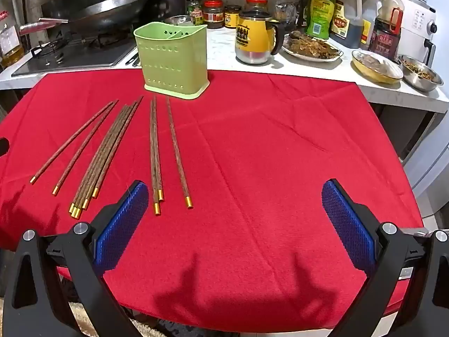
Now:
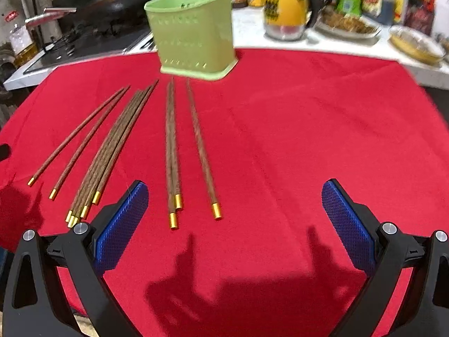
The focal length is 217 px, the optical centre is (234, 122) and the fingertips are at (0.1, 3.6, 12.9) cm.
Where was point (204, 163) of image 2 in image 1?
[180, 167]
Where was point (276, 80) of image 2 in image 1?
[241, 101]
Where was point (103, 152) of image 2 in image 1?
[99, 157]
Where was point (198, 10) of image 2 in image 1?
[178, 42]
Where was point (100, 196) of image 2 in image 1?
[98, 192]
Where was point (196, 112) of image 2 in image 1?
[174, 126]
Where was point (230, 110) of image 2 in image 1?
[202, 126]
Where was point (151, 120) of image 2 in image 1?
[137, 130]
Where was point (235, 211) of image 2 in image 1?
[202, 203]
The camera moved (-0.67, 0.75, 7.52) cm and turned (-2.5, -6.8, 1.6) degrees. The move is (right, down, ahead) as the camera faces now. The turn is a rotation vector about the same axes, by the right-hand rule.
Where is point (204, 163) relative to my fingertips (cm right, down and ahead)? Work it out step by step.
In image 1: (180, 167)
Lens distortion: small
Without the rotation = (180, 167) rotated by (2.5, 6.8, -1.6) degrees = (208, 157)
Shift in y = 157 - 163 = -6 px, too small to triangulate
Depth by eye: about 23.5 cm
Right of the camera = (x - centre x) * depth / focal length = (204 - 234) * 23.5 / 217 = -3.2 cm
Down from the camera = (y - centre y) * depth / focal length = (163 - 122) * 23.5 / 217 = 4.4 cm
From the fingertips = (right, down, depth) - fingertips = (-3.2, 4.4, 23.5) - (0.1, 3.6, 12.9) = (-3.3, 0.8, 10.6) cm
Between the fingers? no
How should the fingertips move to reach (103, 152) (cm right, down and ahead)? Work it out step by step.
In image 1: (99, 157)
Lens distortion: too large to triangulate
Depth by eye: about 25.0 cm
Right of the camera: about -17.6 cm
Down from the camera: about 4.0 cm
From the fingertips = (right, down, depth) - fingertips = (-17.6, 4.0, 25.0) - (0.1, 3.6, 12.9) = (-17.7, 0.4, 12.1) cm
Between the fingers? no
